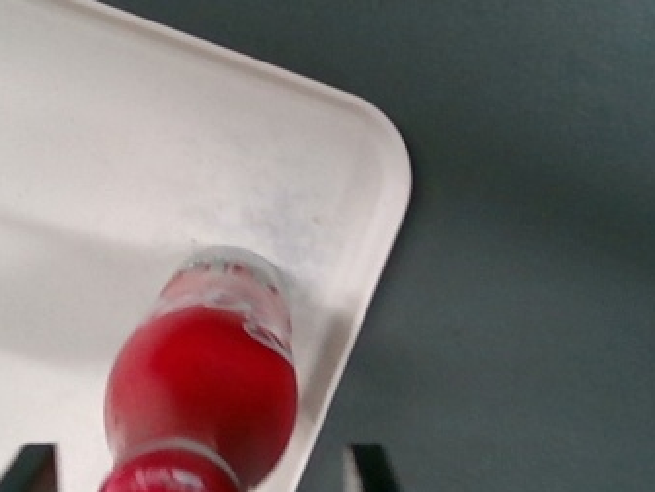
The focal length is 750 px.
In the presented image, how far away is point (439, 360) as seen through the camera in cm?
32.1

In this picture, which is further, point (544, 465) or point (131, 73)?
point (544, 465)

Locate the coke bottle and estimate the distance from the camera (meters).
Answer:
(199, 424), 0.166 meters

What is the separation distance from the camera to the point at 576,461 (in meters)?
0.334

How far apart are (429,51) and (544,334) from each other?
125mm

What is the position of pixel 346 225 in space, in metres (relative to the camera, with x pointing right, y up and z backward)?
(0.007, 0.008, -0.306)

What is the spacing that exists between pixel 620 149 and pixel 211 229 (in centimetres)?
16.8

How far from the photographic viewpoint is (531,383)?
1.071 feet

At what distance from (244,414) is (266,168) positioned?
14.3 centimetres

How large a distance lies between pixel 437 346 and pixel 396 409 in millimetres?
31

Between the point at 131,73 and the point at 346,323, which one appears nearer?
the point at 131,73

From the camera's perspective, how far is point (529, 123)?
12.19 inches

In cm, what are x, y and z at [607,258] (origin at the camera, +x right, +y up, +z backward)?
(11.3, -0.5, -32.1)

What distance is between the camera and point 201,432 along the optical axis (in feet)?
0.542

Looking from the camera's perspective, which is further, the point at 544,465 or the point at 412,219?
the point at 544,465

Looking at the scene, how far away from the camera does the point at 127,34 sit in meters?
0.287

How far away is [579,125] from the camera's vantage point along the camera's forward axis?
0.312 meters

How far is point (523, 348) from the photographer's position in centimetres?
32.4
